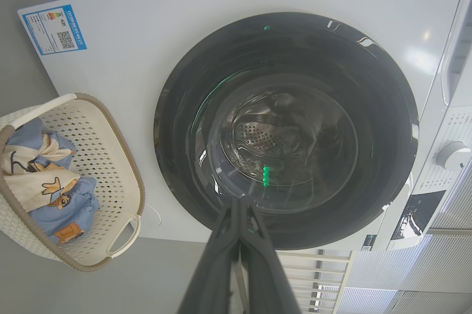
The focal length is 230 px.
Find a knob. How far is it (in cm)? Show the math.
Pixel: (453, 157)
Edge pixels: (444, 168), (463, 144)
Apparent span = sqrt((463 - 444)^2 + (168 - 144)^2) = 31 px
Physical span: about 5.5 cm
Depth = focal length * physical span / apparent span = 230 * 5.5 / 31 = 40.8 cm
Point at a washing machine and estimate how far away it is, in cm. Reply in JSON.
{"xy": [302, 105], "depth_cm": 44.3}
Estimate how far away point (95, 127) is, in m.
0.461
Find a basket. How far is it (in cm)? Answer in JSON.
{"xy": [74, 114], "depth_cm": 43.6}
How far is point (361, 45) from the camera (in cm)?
32.8
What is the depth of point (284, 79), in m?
0.391
